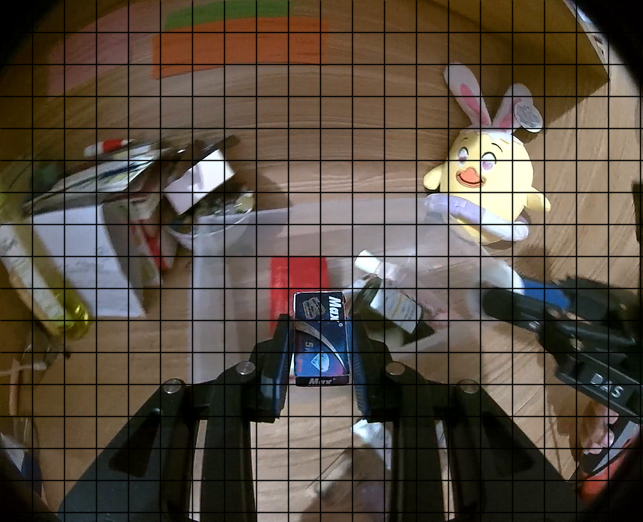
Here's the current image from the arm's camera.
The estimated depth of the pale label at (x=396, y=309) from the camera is 17.8 cm.
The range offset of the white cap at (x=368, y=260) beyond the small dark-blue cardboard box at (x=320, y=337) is 14.2 cm.
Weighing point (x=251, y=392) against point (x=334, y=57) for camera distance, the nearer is point (x=251, y=392).
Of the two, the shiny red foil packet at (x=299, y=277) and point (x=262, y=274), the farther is point (x=262, y=274).
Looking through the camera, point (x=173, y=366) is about 17.7 cm away.
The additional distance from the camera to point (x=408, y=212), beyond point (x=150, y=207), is 7.8 cm.
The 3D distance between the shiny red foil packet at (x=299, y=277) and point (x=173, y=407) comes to 17.7 cm.
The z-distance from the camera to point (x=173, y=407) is 5.4 cm.
